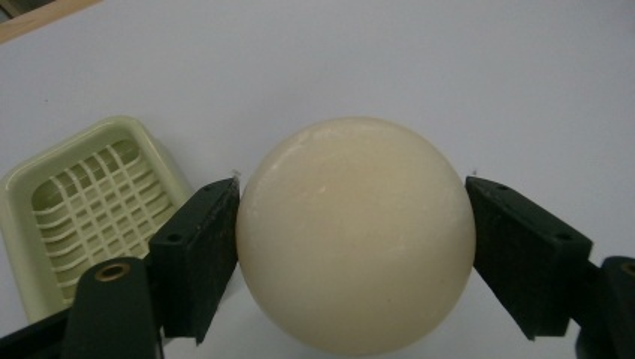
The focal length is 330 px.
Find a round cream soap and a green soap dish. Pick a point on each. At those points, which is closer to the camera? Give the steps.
Round cream soap: at (355, 225), depth ≈ 7.9 cm
Green soap dish: at (93, 195), depth ≈ 18.9 cm
Depths: 7.9 < 18.9
Answer: round cream soap
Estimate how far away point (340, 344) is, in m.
0.079
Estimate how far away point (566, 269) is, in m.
0.065
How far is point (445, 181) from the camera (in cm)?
8.5
